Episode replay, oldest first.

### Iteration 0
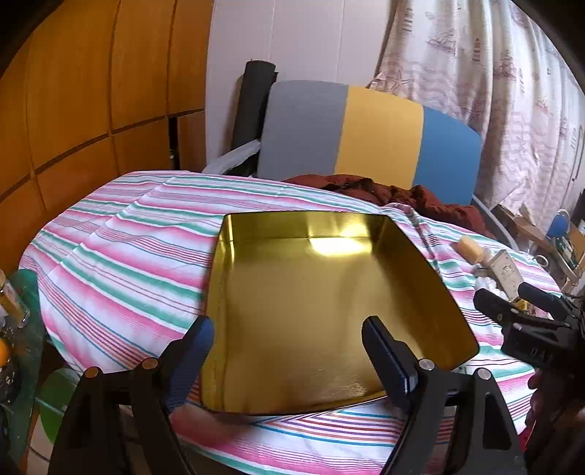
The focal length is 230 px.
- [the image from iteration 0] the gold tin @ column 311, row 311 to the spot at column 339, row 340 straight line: 2 inches

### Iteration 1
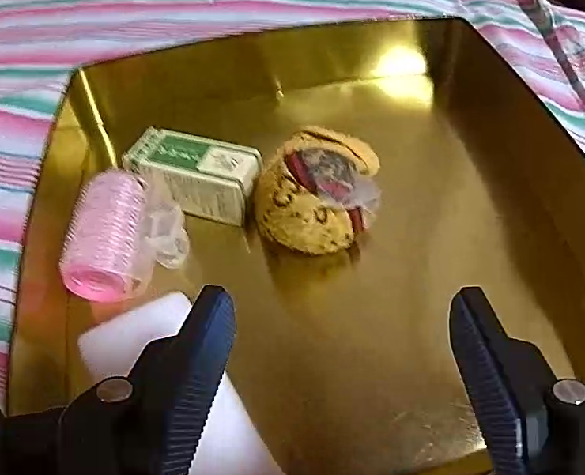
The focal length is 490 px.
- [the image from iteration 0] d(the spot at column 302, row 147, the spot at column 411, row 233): 29 inches
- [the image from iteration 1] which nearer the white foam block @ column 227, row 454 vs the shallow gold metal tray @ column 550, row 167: the white foam block
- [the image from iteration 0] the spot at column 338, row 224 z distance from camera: 14 inches
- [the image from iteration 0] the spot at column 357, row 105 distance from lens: 32 inches
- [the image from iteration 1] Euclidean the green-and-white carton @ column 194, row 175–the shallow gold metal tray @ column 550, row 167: 8 inches
